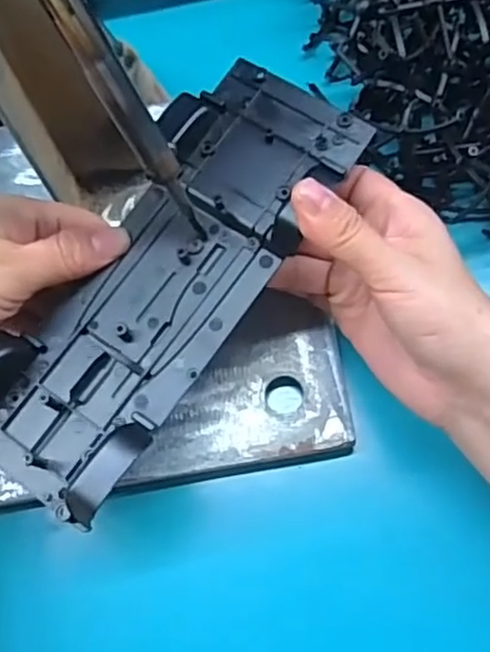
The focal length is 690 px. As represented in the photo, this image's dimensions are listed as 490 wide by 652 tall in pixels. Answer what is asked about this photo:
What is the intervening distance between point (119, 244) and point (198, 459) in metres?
0.099

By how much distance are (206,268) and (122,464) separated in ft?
0.280

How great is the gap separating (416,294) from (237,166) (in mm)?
95

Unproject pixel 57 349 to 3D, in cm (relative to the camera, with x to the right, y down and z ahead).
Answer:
(-7.4, 0.9, 28.2)

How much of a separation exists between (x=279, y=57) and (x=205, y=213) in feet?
0.486

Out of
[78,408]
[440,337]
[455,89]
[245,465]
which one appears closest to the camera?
[440,337]

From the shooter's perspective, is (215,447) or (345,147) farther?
(215,447)

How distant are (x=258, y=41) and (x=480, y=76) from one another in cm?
12.5

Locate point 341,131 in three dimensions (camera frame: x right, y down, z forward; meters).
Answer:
(0.040, -0.080, 0.281)

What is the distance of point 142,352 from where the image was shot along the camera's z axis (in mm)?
275

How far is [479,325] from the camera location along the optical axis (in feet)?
0.796

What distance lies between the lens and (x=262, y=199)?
28.1 centimetres

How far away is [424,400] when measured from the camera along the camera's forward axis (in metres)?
0.263

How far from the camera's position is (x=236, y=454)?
0.305 meters

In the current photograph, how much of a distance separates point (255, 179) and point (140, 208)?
5.0 centimetres

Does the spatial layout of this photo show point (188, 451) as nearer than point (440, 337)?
No

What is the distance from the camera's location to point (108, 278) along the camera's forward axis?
28.7 cm

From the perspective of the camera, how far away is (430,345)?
0.244m

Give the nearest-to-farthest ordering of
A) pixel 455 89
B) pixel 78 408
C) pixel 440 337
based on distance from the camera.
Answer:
pixel 440 337, pixel 78 408, pixel 455 89

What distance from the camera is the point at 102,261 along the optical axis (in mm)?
284

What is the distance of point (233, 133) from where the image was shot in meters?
0.290

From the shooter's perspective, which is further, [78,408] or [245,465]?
[245,465]

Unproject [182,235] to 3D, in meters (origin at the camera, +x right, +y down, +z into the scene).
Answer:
(-0.025, -0.037, 0.285)
